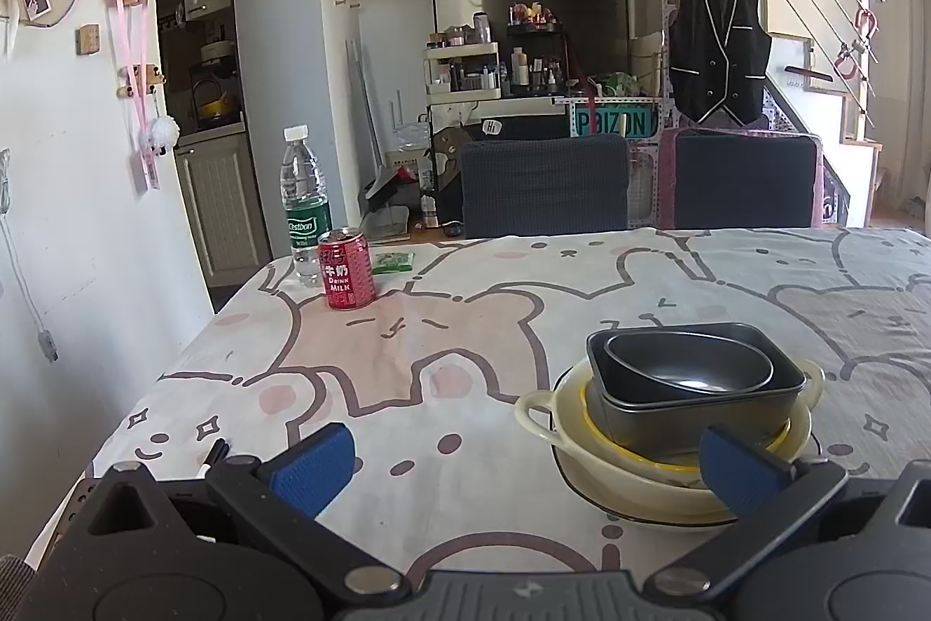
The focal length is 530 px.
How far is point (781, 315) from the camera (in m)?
0.574
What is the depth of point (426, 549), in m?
0.317
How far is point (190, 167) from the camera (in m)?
2.148
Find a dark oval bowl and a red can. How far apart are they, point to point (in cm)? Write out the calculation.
Dark oval bowl: at (690, 370), depth ≈ 36.4 cm
Red can: at (347, 279), depth ≈ 62.6 cm
Difference in the image plane ≈ 35.0 cm
Depth difference = 62.6 - 36.4 = 26.2 cm
Total distance = √(difference in the image plane² + depth difference²) = √(35.0² + 26.2²) = 43.7 cm
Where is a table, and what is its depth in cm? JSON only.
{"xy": [914, 300], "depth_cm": 58.2}
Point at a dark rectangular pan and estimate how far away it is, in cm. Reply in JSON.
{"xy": [697, 405], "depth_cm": 28.9}
